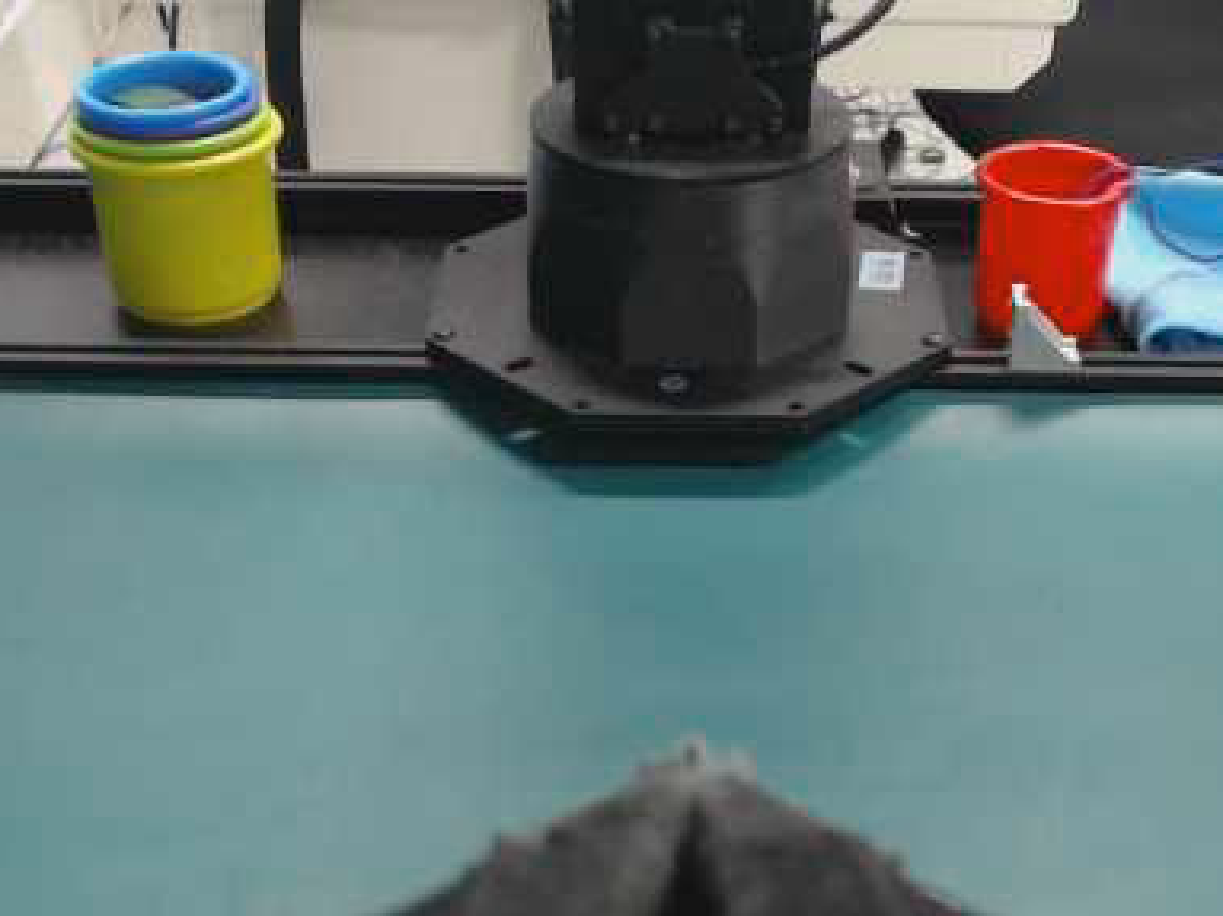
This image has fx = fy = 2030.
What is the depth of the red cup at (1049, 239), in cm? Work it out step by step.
Real span ≈ 5.7 cm
Opposite edges: (978, 239), (1109, 239)
Span in pixels = 1109 - 978 = 131 px
Depth = focal length * real span / span in pixels = 2030 * 5.7 / 131 = 88.3 cm
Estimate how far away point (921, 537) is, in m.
0.753
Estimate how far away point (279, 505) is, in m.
0.764
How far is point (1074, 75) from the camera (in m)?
1.642
